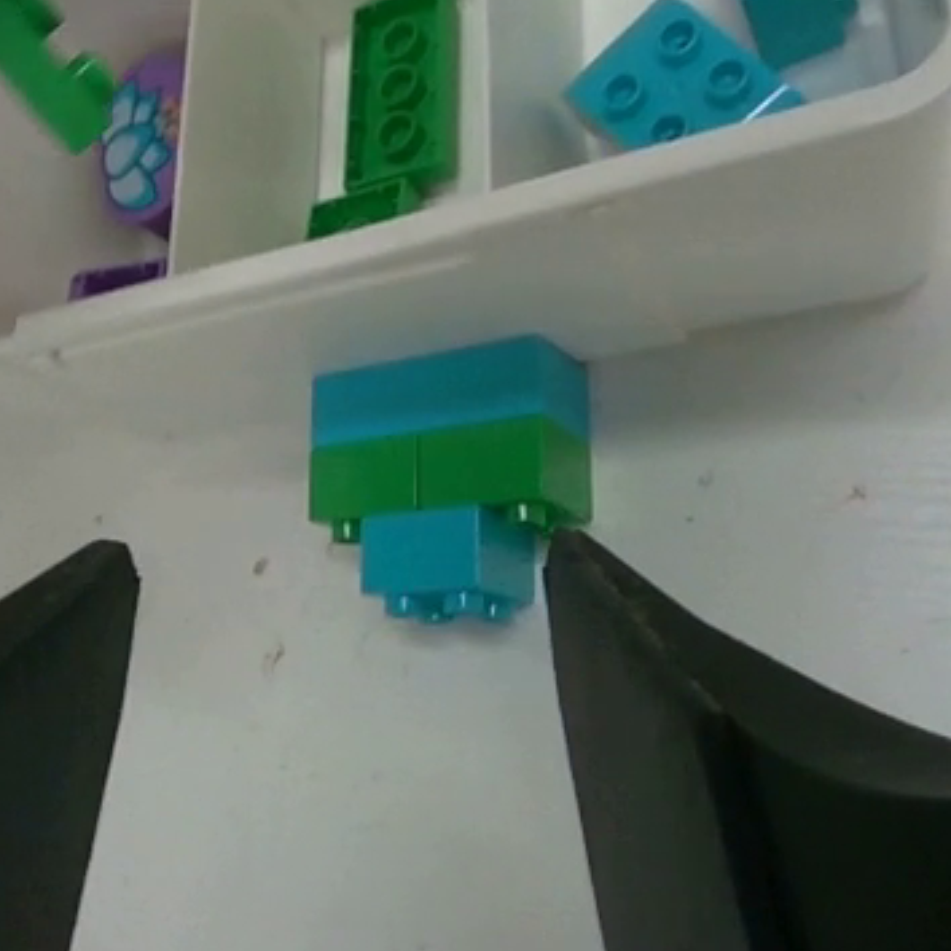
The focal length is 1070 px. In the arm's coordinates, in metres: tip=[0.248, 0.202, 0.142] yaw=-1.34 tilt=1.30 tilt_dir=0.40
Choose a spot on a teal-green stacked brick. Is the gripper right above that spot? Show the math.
Teal-green stacked brick: pixel (449, 463)
Going straight down, the gripper lands at: (633, 667)
Error right in the picture ≈ -0.027 m
Error up in the picture ≈ 0.045 m
Picture right, in the arm's axes = (cos(yaw), sin(yaw)) = (cos(-1.34), sin(-1.34)) = (0.229, -0.973)
Picture up, in the arm's axes = (-sin(yaw), cos(yaw)) = (0.973, 0.229)
Move = error right · picture right + error up · picture up = -0.027 · (0.229, -0.973) + 0.045 · (0.973, 0.229) = (0.038, 0.037) m
Target = tip + move = (0.248, 0.202) + (0.038, 0.037) = (0.286, 0.239) m
Distance to move = √(0.038² + 0.037²) = 0.053 m
Lined up (within 0.02 m)? 0.053 ≥ 0.02, so no
